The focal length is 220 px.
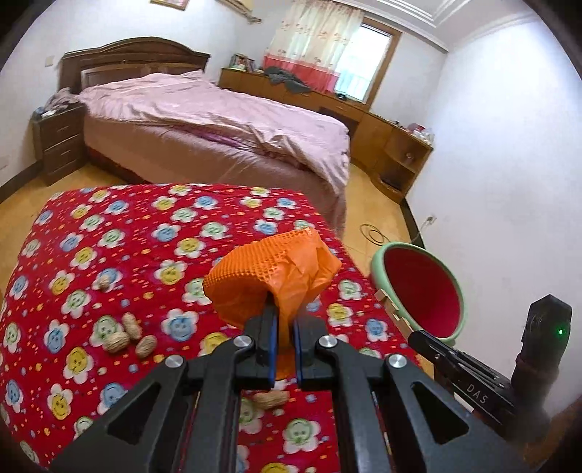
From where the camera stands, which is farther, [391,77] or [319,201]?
[391,77]

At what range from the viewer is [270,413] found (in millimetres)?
162

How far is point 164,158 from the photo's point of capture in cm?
93.7

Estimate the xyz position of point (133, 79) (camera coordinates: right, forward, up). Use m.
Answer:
(-1.401, 1.247, 1.459)

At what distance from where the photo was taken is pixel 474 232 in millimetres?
1016

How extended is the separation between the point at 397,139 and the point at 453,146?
921mm

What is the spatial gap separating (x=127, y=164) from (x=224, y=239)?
1.216 metres

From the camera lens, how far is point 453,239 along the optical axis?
48.05 inches

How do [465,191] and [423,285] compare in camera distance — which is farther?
[465,191]

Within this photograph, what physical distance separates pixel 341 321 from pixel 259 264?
19.9 cm

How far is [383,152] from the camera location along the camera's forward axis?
98.48 inches

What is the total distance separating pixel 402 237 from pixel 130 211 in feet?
6.466

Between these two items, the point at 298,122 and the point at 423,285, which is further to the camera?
the point at 298,122

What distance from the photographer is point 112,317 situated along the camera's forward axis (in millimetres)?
172

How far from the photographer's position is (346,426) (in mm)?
43

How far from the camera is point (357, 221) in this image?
173.5cm

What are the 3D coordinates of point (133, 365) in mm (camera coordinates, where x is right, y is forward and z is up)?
(-147, 150, -119)

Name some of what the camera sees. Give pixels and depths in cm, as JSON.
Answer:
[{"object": "orange bag", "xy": [273, 277], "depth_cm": 10.5}]
